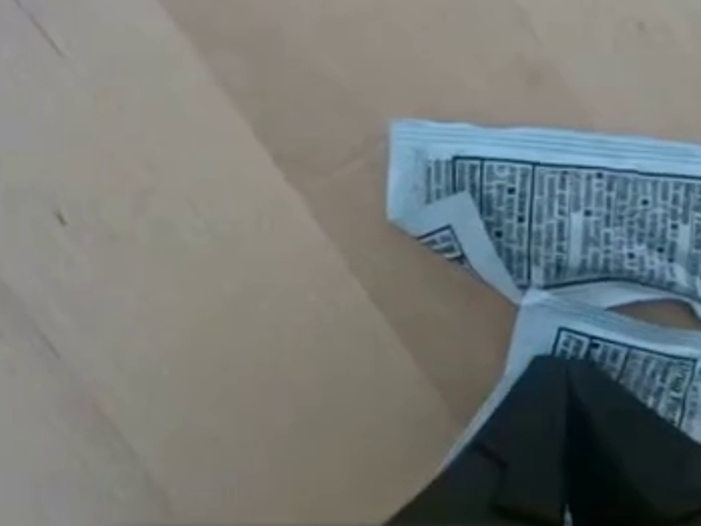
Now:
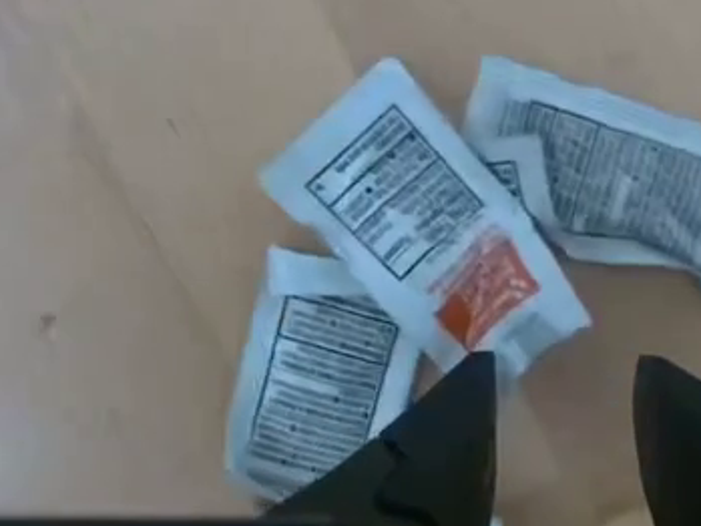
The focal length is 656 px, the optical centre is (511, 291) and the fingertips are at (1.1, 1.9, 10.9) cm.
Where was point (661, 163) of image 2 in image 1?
[612, 190]
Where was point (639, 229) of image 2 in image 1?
[606, 267]
